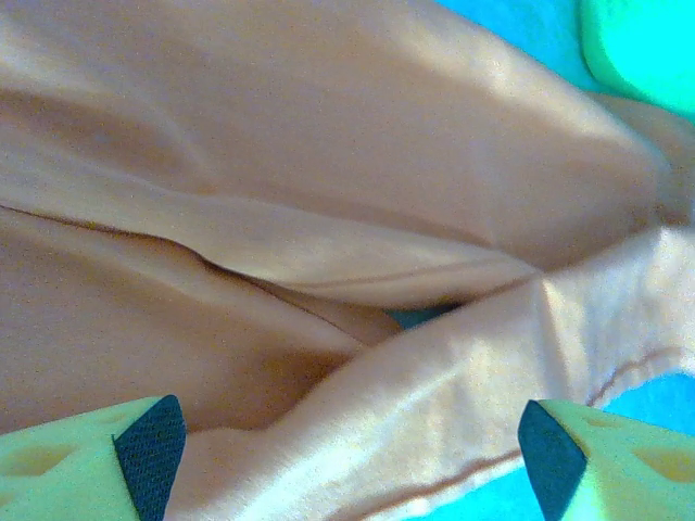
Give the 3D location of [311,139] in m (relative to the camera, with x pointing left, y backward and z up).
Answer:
(0.018, -0.215, 0.061)

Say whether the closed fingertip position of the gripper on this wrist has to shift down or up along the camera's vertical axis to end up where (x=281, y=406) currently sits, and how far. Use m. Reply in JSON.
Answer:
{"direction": "down", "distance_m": 0.037}

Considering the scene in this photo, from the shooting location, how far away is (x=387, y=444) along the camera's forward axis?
0.201 meters

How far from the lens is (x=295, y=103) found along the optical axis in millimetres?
212

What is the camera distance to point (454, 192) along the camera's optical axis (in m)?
0.269

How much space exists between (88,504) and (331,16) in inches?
9.32

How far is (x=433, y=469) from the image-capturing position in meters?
0.224

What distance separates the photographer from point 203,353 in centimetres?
17.8

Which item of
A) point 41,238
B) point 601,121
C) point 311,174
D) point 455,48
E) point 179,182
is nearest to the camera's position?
point 41,238

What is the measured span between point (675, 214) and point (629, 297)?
0.619ft

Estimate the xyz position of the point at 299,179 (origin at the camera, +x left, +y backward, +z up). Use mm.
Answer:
(24, -210, 40)

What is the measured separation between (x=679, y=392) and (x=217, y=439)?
469mm

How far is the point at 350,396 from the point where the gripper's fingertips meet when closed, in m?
0.092

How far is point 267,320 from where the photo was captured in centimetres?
19.5

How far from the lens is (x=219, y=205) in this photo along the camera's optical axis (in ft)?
0.584

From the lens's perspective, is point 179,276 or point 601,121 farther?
point 601,121

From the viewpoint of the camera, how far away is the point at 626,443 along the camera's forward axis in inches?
2.74

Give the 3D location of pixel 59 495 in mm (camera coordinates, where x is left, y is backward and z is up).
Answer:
(39, -56, -31)

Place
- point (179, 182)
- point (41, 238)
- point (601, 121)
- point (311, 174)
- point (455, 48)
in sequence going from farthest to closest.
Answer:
point (601, 121) → point (455, 48) → point (311, 174) → point (179, 182) → point (41, 238)

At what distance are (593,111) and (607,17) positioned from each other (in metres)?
0.079

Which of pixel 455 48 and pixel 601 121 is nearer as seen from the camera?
pixel 455 48

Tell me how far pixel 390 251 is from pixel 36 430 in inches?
6.48

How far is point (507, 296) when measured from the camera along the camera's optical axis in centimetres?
24.3

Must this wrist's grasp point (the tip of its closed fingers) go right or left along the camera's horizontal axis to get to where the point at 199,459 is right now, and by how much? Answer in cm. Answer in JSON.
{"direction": "left", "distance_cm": 5.7}

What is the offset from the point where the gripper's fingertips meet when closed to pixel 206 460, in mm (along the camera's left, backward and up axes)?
(54, -64, -46)

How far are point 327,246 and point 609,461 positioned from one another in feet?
0.493

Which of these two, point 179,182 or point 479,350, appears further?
point 479,350
